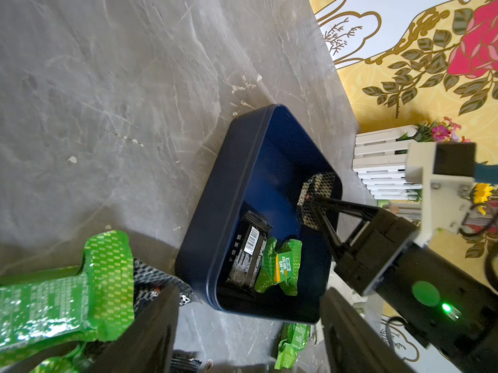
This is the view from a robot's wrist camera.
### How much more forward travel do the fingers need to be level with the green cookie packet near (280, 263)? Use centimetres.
12.8 cm or so.

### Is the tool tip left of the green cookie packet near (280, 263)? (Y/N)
Y

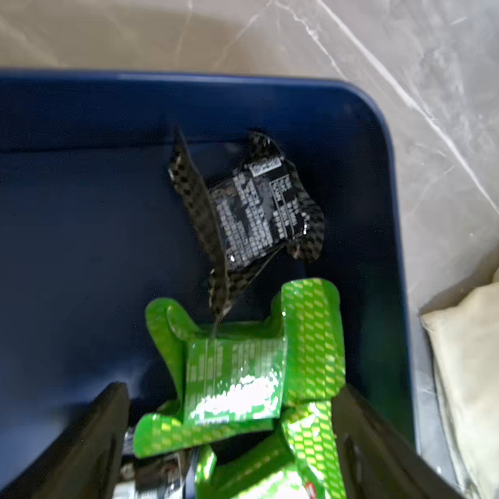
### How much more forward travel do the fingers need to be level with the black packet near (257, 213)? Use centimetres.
3.8 cm or so.

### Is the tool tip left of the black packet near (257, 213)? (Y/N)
Y

